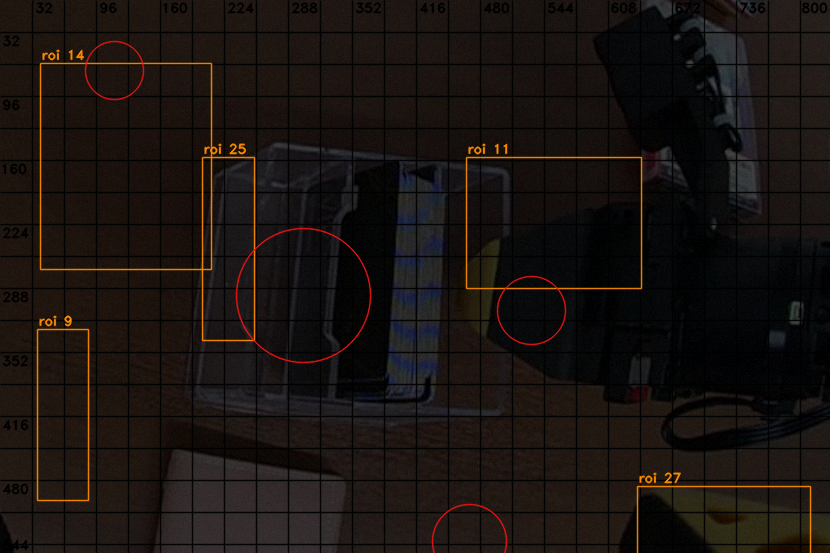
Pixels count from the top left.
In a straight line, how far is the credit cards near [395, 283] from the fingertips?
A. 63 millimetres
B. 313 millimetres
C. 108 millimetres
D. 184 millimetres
D.
